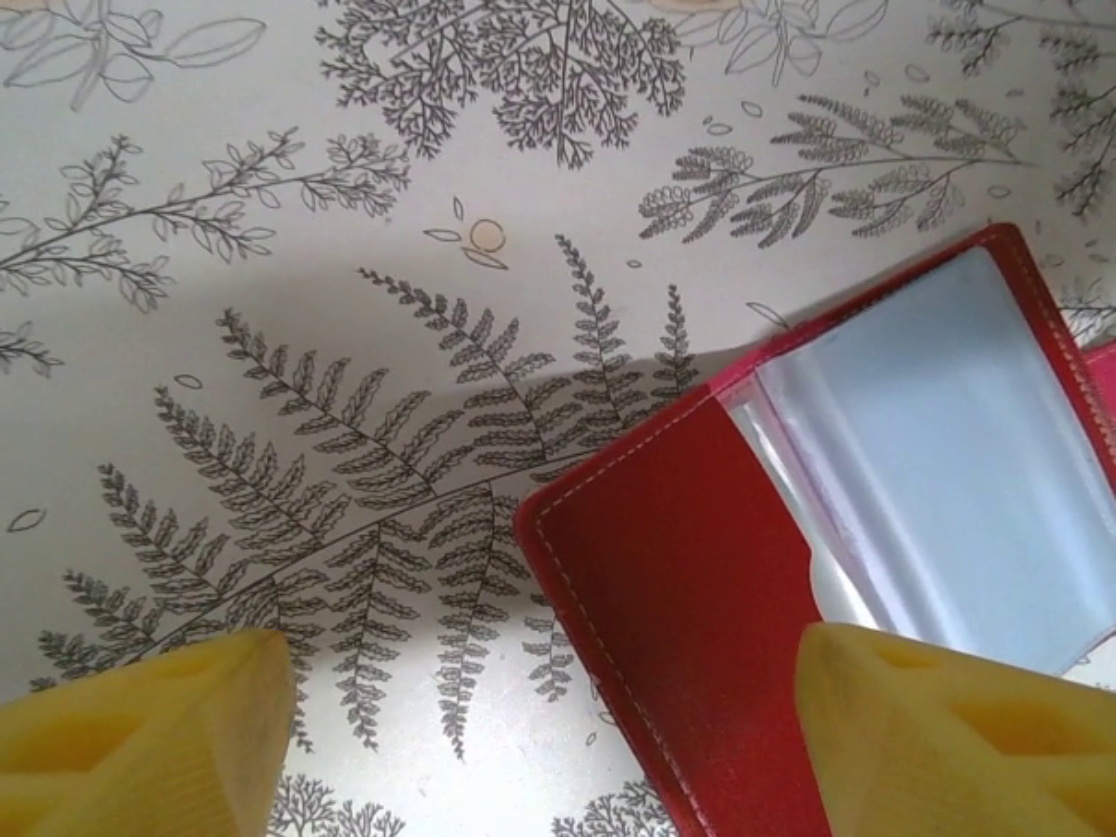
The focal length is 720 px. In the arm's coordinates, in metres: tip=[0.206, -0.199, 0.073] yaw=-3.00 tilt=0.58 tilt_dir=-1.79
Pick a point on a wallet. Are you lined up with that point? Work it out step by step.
Wallet: at (897, 469)
Going straight down, the gripper lands at: (479, 584)
Gap right in the picture ≈ 0.101 m
Gap up in the picture ≈ 0.023 m
Picture right, in the arm's axes = (cos(yaw), sin(yaw)) = (cos(-3.00), sin(-3.00)) = (-0.990, -0.141)
Picture up, in the arm's axes = (-sin(yaw), cos(yaw)) = (0.141, -0.990)
Move = gap right × picture right + gap up × picture up = 0.101 × (-0.990, -0.141) + 0.023 × (0.141, -0.990) = (-0.097, -0.037) m
Goal = tip + move = (0.206, -0.199) + (-0.097, -0.037) = (0.109, -0.236) m
Distance to move = √((-0.097)² + (-0.037)²) = 0.104 m
Lined up (within 0.02 m)? 0.104 ≥ 0.02, so no
